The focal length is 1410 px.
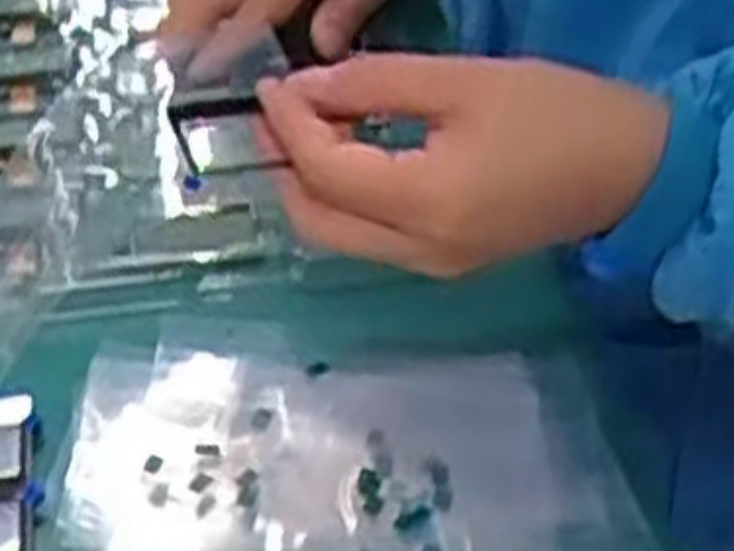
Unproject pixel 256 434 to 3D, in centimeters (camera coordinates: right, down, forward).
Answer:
(-3.4, 4.9, 43.4)

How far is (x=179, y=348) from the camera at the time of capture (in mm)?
458

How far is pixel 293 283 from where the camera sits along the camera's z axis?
48.9 centimetres

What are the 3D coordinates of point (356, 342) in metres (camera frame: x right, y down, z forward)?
(-0.004, 0.022, 0.467)

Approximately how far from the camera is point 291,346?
46.2 centimetres

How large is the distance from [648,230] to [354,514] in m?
0.128

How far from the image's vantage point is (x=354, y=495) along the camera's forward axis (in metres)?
0.414

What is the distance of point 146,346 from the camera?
46.0cm

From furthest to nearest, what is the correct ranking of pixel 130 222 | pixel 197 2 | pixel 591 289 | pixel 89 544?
1. pixel 197 2
2. pixel 130 222
3. pixel 591 289
4. pixel 89 544

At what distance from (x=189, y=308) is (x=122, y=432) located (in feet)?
0.198

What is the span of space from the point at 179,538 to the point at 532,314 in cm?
14.0

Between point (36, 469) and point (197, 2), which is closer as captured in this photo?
point (36, 469)

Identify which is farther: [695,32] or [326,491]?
[695,32]

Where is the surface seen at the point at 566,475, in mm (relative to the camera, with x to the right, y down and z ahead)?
(60, 60, 423)

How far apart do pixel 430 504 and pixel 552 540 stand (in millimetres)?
37

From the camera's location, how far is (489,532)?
1.335 ft

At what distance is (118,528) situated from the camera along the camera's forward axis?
1.342 feet

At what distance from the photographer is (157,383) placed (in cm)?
44.6

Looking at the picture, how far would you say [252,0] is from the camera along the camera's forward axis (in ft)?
1.981

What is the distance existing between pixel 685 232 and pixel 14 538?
22.1 centimetres

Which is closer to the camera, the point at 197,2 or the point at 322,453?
the point at 322,453

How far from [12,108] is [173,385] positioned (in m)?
0.188

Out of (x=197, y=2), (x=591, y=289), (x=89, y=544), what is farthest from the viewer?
(x=197, y=2)
